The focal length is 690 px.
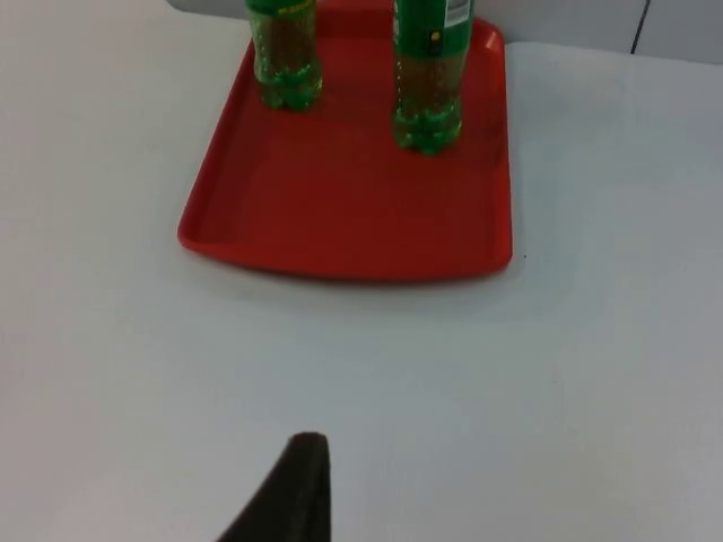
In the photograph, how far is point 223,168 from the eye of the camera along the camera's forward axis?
23.60 inches

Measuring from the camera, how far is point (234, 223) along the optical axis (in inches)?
21.88

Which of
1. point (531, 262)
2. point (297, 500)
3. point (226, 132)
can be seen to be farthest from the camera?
point (226, 132)

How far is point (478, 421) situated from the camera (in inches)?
17.18

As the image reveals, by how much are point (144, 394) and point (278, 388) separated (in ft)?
0.29

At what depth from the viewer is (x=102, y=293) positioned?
1.678 ft

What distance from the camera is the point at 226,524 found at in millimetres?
396

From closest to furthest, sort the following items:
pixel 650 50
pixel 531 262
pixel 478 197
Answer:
pixel 531 262 < pixel 478 197 < pixel 650 50

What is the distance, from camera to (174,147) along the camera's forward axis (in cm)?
62.3

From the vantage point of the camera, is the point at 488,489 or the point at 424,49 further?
the point at 424,49

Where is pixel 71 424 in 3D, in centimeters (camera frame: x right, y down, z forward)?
(-18.3, 8.5, 44.0)

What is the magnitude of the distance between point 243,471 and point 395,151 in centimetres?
32.0

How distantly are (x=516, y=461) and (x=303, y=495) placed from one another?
1.152 feet

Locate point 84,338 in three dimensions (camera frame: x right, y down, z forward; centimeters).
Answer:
(-19.3, 3.3, 48.5)

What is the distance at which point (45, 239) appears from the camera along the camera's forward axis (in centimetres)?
54.8

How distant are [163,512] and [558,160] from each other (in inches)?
16.79

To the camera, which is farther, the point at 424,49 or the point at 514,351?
the point at 424,49

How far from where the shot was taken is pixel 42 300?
1.665ft

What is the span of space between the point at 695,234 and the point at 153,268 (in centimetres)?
42.0

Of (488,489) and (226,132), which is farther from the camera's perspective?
(226,132)

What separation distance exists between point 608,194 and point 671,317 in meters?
0.13

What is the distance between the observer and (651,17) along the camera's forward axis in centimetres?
68.2

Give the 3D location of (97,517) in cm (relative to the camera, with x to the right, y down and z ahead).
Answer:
(-15.1, 13.1, 40.0)
